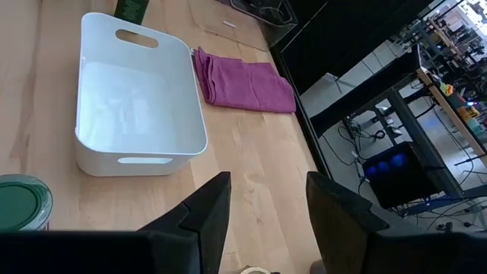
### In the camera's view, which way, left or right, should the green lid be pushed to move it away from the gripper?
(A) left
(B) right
A

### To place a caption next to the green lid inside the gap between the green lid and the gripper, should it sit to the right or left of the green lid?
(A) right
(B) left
A

